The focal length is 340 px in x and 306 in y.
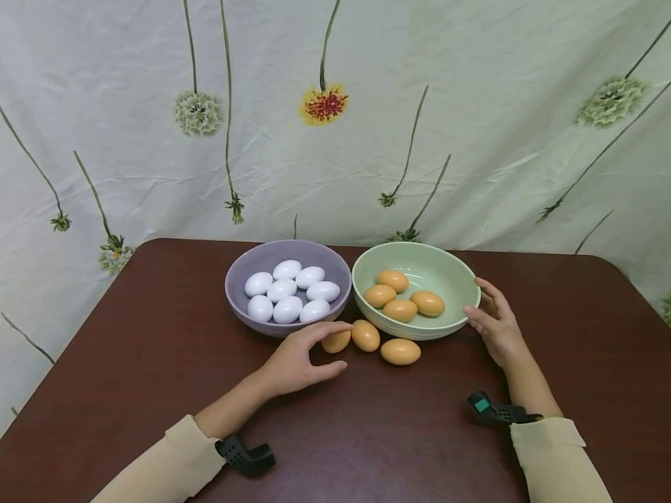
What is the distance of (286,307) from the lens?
1.820ft

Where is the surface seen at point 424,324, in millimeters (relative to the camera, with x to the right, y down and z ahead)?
(149, 136, 578)

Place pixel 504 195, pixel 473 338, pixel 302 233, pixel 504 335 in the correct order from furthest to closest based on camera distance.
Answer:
pixel 302 233, pixel 504 195, pixel 473 338, pixel 504 335

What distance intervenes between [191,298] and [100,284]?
0.200 m

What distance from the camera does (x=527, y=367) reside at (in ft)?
1.550

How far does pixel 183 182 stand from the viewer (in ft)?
2.035

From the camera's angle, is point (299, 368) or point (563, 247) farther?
point (563, 247)

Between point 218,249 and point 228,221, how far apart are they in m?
0.088

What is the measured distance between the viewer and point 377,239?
74.9cm

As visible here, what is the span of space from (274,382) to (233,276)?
232 mm

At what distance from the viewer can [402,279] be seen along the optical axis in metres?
0.622

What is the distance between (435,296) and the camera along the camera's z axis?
1.938 feet

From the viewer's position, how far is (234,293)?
1.834ft

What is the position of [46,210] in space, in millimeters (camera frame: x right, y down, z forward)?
(-474, -75, 528)

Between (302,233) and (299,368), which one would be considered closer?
(299,368)

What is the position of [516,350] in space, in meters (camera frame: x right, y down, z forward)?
(0.249, 0.153, 0.483)

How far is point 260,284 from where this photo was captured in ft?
1.930

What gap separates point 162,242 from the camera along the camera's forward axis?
2.399 ft

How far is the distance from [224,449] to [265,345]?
195mm

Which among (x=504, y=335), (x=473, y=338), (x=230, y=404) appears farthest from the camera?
(x=473, y=338)

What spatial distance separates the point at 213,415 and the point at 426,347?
334 millimetres

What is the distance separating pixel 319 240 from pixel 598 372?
1.960ft

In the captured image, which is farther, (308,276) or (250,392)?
(308,276)
